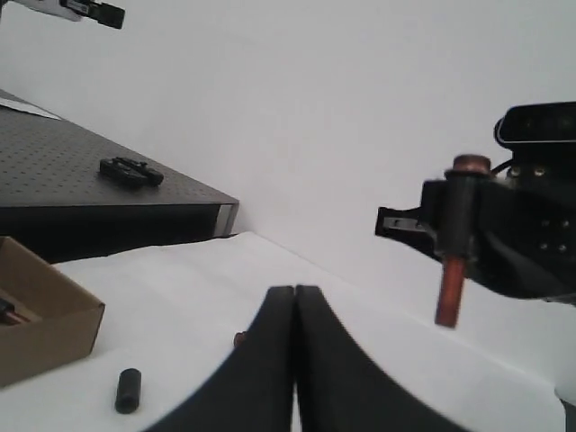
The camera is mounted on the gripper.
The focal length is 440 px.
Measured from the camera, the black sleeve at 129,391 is 35.4 cm away.
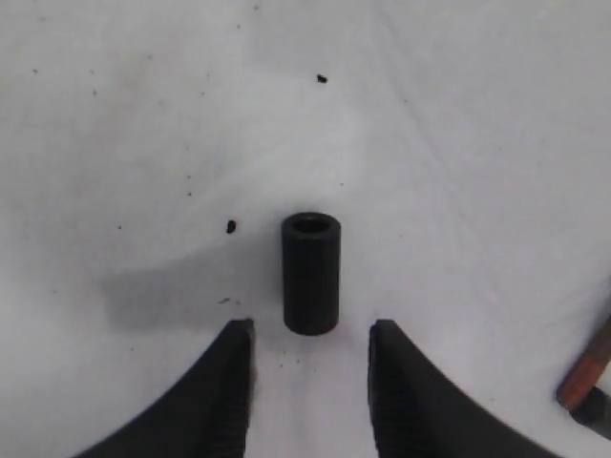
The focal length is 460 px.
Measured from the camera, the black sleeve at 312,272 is 14.4 cm away.
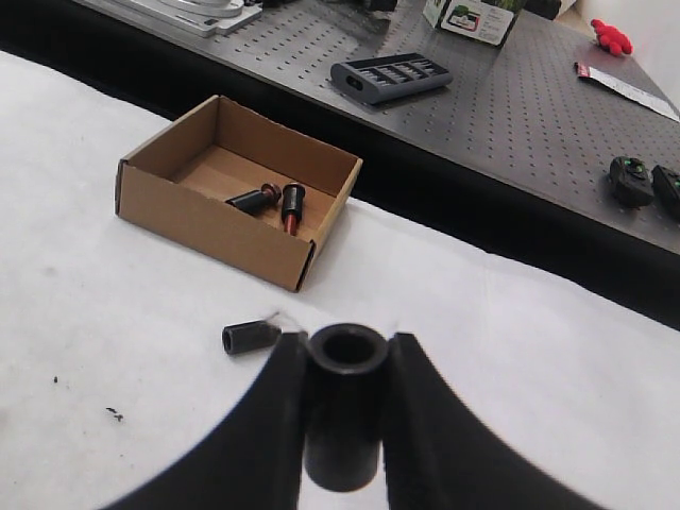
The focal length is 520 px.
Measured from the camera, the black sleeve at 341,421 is 10.6 cm away.
